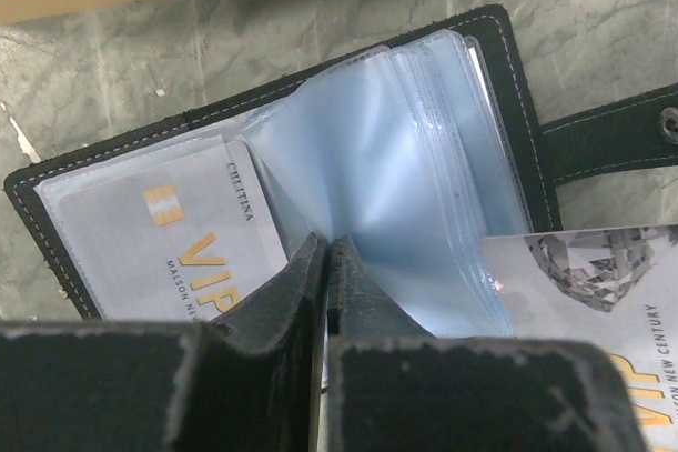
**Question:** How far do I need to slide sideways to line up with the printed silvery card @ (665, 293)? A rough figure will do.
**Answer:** 3 in to the right

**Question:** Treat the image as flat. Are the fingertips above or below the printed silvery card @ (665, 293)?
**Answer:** above

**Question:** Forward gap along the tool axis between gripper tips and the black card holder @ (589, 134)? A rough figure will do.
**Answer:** 1 in

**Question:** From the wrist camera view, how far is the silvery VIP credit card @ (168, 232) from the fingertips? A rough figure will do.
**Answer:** 2 in

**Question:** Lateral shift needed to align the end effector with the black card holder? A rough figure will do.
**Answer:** 3 in to the right

